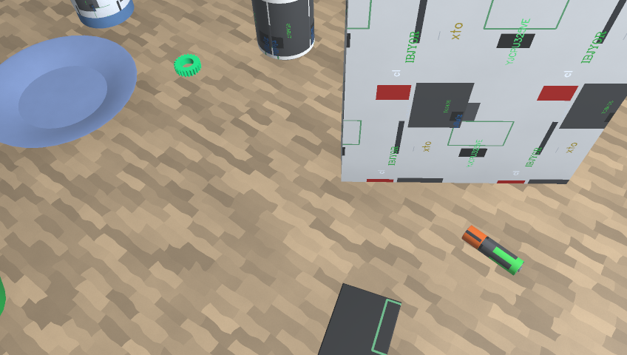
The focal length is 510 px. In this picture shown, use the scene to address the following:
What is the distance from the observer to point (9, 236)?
443mm

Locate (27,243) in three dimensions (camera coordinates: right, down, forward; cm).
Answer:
(-24.7, 5.7, 43.9)

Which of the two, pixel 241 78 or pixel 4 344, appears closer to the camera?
pixel 4 344

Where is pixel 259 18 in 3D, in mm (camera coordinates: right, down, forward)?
(-56, -165, 525)

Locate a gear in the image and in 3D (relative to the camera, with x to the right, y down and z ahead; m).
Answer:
(188, 69), at (-0.135, -0.116, 0.548)

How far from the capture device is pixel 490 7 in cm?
31.0

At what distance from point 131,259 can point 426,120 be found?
0.885ft

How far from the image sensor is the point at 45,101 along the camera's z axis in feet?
1.74

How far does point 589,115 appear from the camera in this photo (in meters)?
0.39

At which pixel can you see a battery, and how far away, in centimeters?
(492, 250), 41.1 centimeters

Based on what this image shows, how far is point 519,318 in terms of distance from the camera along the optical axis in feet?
1.28

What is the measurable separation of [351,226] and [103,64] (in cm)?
33.1

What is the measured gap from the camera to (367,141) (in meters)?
0.42

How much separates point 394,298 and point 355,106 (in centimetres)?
15.5

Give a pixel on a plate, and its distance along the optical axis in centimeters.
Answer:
[63,89], 54.0 centimeters

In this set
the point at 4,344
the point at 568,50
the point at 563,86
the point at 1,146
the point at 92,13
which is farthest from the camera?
the point at 92,13

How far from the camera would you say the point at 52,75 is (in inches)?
21.78

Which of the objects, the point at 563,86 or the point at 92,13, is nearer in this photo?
the point at 563,86

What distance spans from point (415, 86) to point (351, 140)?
7.6cm

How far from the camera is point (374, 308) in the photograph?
35.9 centimetres
